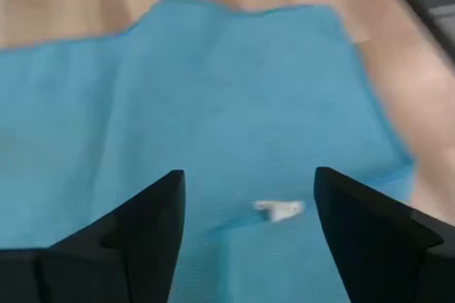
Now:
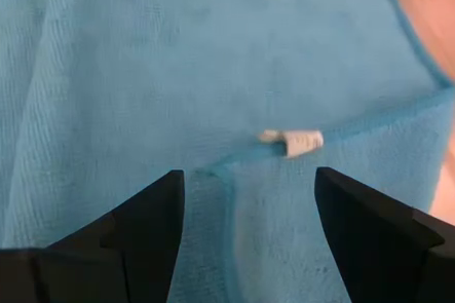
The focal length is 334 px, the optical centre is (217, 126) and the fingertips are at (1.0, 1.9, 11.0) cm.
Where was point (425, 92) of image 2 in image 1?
[393, 166]
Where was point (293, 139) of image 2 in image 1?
[278, 207]
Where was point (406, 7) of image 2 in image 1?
[379, 94]
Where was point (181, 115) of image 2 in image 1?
[195, 189]
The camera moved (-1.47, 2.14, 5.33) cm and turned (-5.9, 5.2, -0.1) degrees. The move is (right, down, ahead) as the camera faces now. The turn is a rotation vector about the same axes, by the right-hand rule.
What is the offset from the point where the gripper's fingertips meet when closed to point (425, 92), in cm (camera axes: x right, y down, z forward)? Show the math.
In image 1: (393, 166)
Lens distortion: small
Without the rotation = (393, 166) rotated by (5.9, -5.2, 0.1) degrees = (355, 131)
Disparity in x = 355 − 425 = -70 px
Pixels from centre = 355 − 217 = 138 px
Depth = (focal length × move right − pixels from centre × move ahead) ÷ disparity = (334 × (-1.47) − 138 × 5.33) ÷ (-70) = (-490.98 − 735.54) ÷ (-70) = -1226.52 ÷ (-70) = 17.5 cm
Right of the camera = (x − centre x) × depth ÷ focal length = (425 − 217) × 17.5 ÷ 334 = 10.9 cm
Down from the camera = (y − centre y) × depth ÷ focal length = (92 − 126) × 17.5 ÷ 334 = -1.8 cm
From the fingertips = (right, down, depth) − fingertips = (10.9, -1.8, 17.5) − (1.0, 1.9, 11.0) = (9.9, -3.7, 6.5) cm
Between the fingers? no
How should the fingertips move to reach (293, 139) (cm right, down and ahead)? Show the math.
In image 1: (278, 207)
Lens distortion: small
Without the rotation = (278, 207) rotated by (5.9, -5.2, 0.1) degrees = (246, 171)
Disparity in x = 246 − 293 = -47 px
Pixels from centre = 246 − 217 = 29 px
Depth = (focal length × move right − pixels from centre × move ahead) ÷ disparity = (334 × (-1.47) − 29 × 5.33) ÷ (-47) = (-490.98 − 154.57) ÷ (-47) = -645.55 ÷ (-47) = 13.7 cm
Right of the camera = (x − centre x) × depth ÷ focal length = (293 − 217) × 13.7 ÷ 334 = 3.1 cm
Down from the camera = (y − centre y) × depth ÷ focal length = (139 − 126) × 13.7 ÷ 334 = 0.5 cm
From the fingertips = (right, down, depth) − fingertips = (3.1, 0.5, 13.7) − (1.0, 1.9, 11.0) = (2.1, -1.4, 2.7) cm
Between the fingers? no
